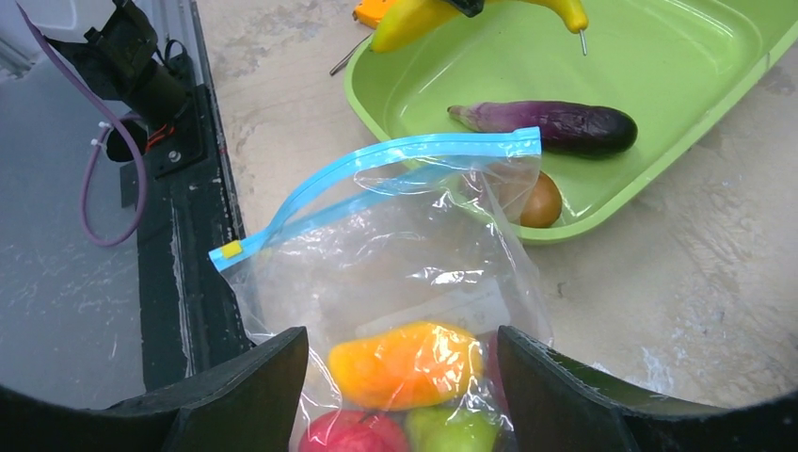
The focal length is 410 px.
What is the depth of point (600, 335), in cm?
31.4
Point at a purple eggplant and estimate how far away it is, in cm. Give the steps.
Position in the image: (585, 131)
Endpoints: (450, 114), (636, 136)
Apparent span = sqrt((636 - 450)^2 + (136 - 114)^2) = 187 px
True span ≈ 17.0 cm
Depth = focal length * true span / apparent span = 410 * 17.0 / 187 = 37.3 cm
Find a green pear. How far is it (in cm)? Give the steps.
Position in the image: (444, 428)
Endpoints: (406, 429), (498, 429)
Apparent span = 498 - 406 = 92 px
True span ≈ 6.2 cm
Depth = focal length * true span / apparent span = 410 * 6.2 / 92 = 27.6 cm
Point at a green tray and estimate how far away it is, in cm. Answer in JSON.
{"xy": [679, 54], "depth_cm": 39.1}
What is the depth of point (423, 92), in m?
0.446
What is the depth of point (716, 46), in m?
0.383
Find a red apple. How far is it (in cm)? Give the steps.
Position in the image: (347, 430)
Endpoints: (307, 430), (402, 430)
Apparent span = 402 - 307 = 95 px
True span ≈ 6.3 cm
Depth = focal length * true span / apparent span = 410 * 6.3 / 95 = 27.2 cm
